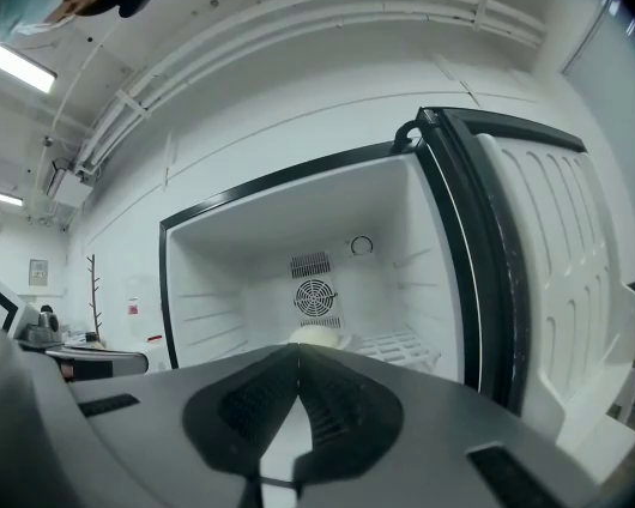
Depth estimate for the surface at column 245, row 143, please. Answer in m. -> It's roughly 0.984 m from the lens.
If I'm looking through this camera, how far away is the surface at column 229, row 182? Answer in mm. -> It's about 957 mm away.
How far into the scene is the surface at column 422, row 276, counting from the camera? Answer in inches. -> The camera is 8.6 in from the surface at column 422, row 276.
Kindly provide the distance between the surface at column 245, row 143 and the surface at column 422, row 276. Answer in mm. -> My estimate is 1209 mm.
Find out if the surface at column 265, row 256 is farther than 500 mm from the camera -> No
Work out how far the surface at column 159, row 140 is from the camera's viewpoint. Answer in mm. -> 1226 mm.
